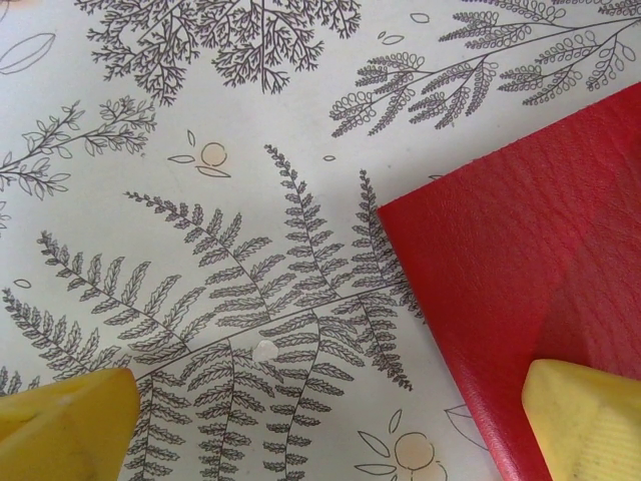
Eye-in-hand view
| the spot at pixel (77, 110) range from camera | 11.7 cm |
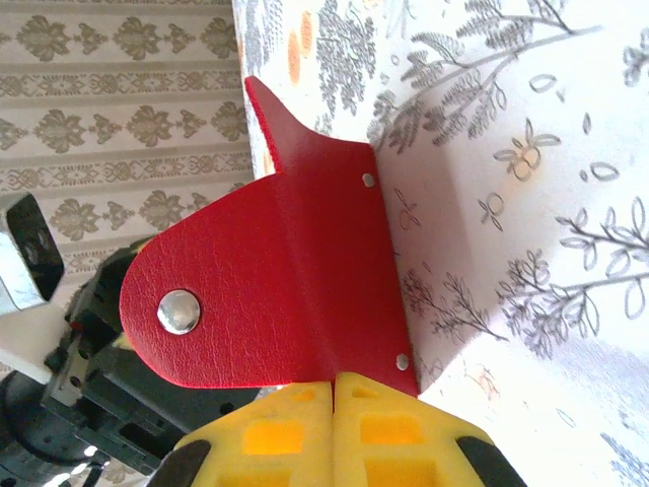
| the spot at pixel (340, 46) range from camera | 19.3 cm |
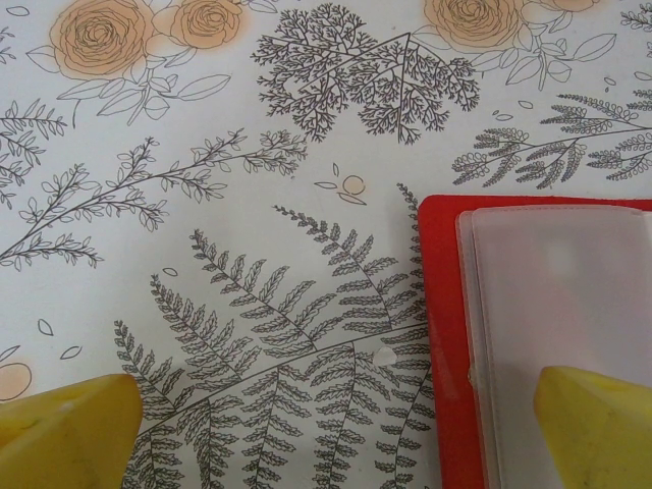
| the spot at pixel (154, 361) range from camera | 12.4 cm |
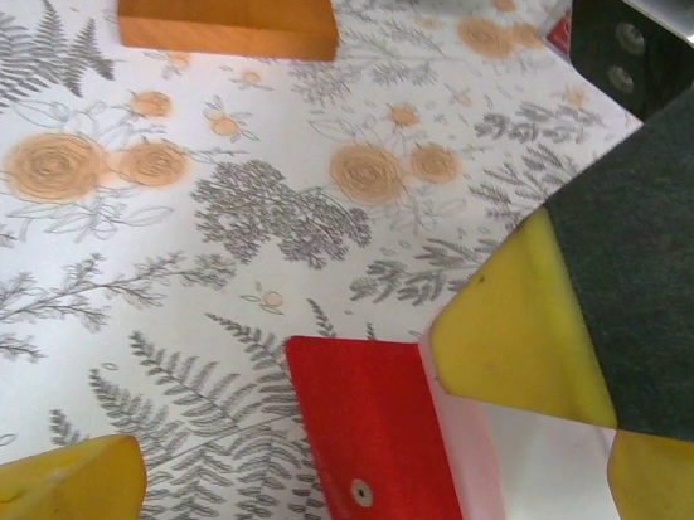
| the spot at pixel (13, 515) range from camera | 6.5 cm |
